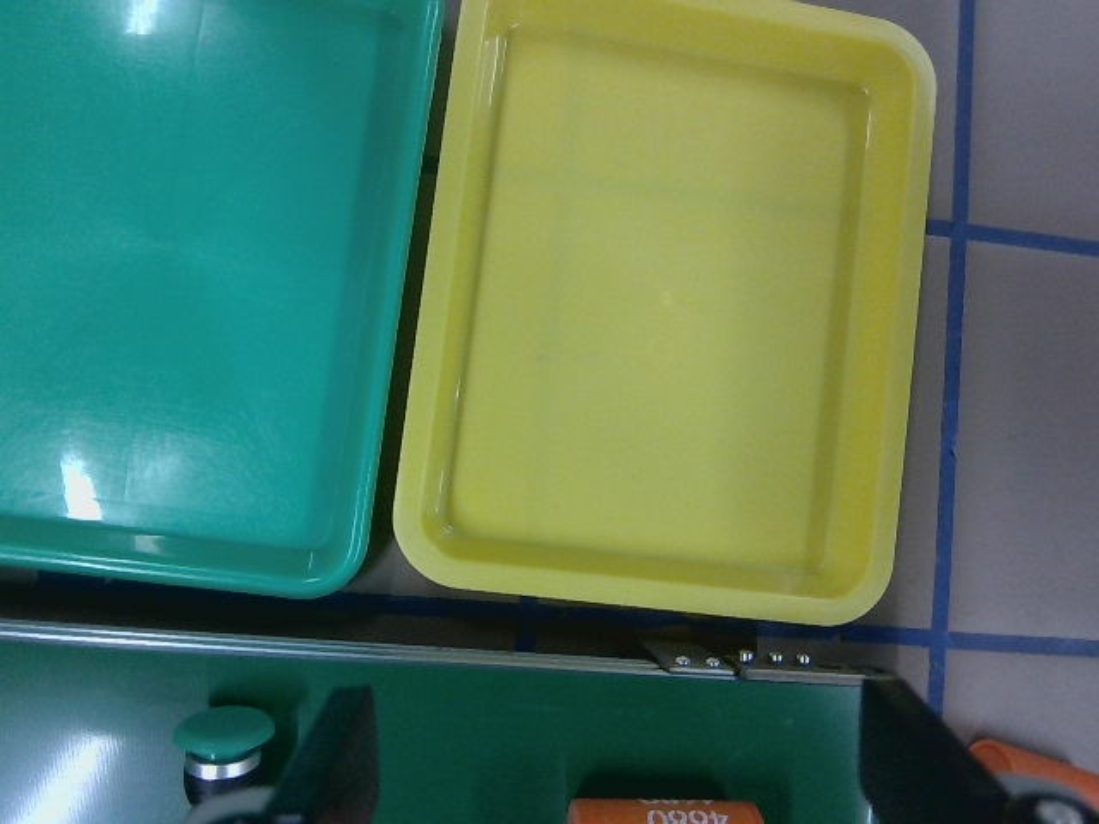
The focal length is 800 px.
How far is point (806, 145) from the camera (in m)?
0.458
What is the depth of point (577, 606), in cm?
43.1
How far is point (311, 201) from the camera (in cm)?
42.3
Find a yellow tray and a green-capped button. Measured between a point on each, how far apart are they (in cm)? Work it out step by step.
Yellow tray: pixel (658, 402), depth ≈ 44.1 cm
Green-capped button: pixel (224, 733), depth ≈ 34.0 cm
Gap across the image ≈ 24.4 cm
Depth gap = 44.1 - 34.0 = 10.1 cm
Distance = √(gap across the image² + depth gap²) = √(24.4² + 10.1²) = 26.4 cm
